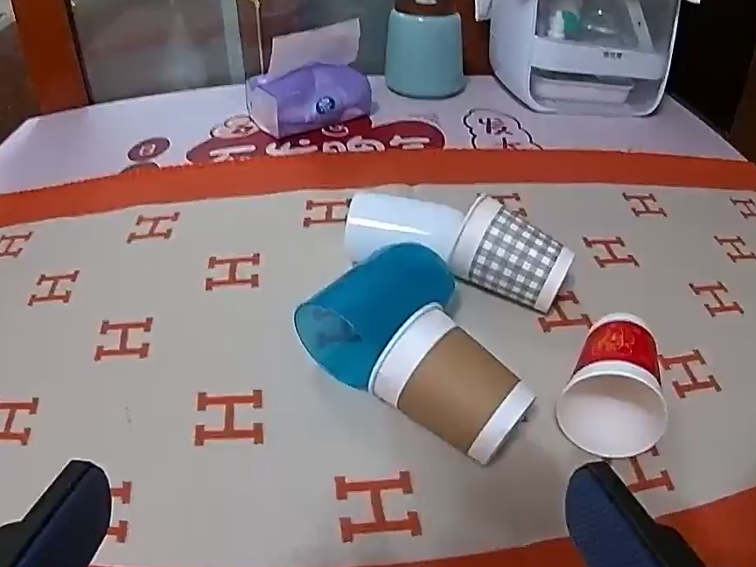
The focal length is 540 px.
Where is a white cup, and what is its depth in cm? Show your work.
Location: (381, 220)
Opposite edges: (346, 227), (461, 227)
Size in the image = 461 - 346 = 115 px
Actual size ~ 8.8 cm
Distance = focal length * actual size / size in the image = 540 * 8.8 / 115 = 41.3 cm
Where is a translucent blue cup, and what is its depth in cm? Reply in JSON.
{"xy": [346, 323], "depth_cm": 33.9}
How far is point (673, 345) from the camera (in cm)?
37.1
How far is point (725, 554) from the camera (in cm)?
24.6
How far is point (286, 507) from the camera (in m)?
0.30
